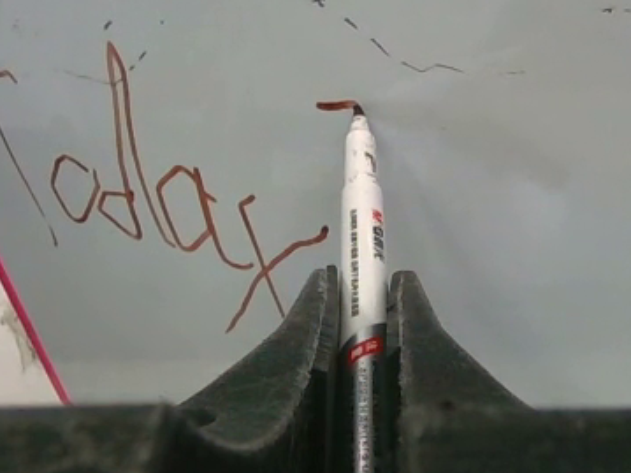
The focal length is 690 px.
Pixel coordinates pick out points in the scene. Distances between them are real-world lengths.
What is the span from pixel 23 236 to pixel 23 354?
179 millimetres

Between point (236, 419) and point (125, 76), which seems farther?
point (125, 76)

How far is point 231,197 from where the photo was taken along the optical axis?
0.23 m

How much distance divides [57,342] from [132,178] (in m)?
0.14

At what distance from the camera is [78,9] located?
21.7 cm

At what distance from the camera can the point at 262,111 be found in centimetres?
20.6

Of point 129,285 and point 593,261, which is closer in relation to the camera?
point 593,261

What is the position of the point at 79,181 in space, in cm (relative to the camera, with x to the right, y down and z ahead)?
(-8.7, -2.1, 26.9)

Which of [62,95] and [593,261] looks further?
[62,95]

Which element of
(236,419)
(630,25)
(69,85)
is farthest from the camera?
(69,85)

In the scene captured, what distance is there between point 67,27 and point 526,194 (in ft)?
0.50

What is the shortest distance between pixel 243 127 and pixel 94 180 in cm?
7.9

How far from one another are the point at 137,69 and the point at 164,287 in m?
0.10

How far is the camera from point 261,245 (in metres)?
0.24

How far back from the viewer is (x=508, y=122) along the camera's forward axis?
0.555 ft

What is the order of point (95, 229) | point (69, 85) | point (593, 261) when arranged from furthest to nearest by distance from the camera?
point (95, 229), point (69, 85), point (593, 261)

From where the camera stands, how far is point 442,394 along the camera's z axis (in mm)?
83

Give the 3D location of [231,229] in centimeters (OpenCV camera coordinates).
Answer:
(-2.9, -0.3, 24.5)

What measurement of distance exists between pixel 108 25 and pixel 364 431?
0.16m

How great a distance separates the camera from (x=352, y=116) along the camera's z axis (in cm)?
19.2

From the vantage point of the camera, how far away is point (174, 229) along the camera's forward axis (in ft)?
0.85

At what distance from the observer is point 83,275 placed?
1.010 ft

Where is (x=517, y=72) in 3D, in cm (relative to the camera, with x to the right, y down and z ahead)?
(4.9, -4.0, 16.0)
